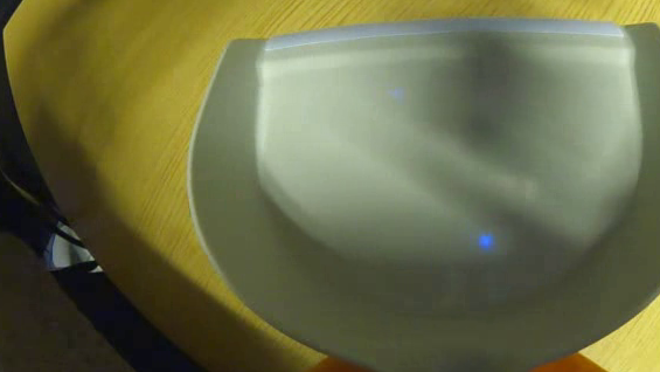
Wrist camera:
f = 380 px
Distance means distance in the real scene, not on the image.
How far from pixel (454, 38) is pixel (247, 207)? 12.6 centimeters
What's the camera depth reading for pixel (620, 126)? 12.6 centimeters
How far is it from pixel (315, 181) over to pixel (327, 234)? 2.8 centimeters
